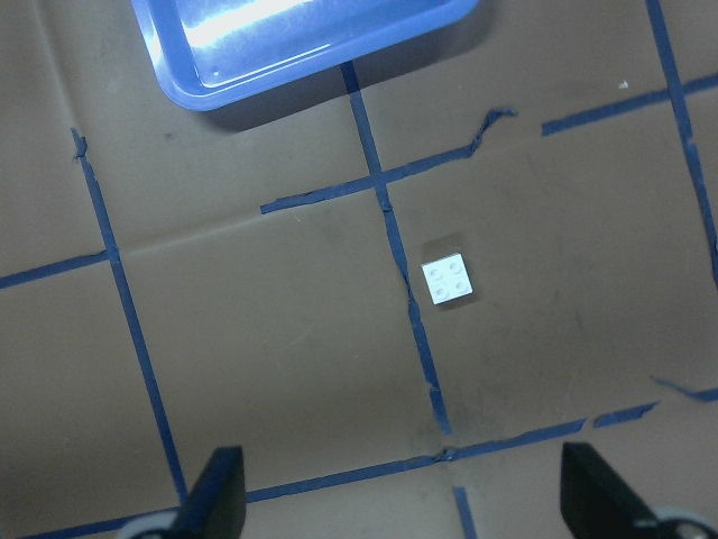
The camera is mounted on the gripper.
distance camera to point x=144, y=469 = 46.4 centimetres
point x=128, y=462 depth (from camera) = 46.5 centimetres
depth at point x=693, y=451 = 41.6 centimetres
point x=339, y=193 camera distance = 42.8 centimetres
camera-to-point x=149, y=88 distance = 43.7 centimetres
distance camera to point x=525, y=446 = 42.9 centimetres
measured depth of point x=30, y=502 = 47.8 centimetres
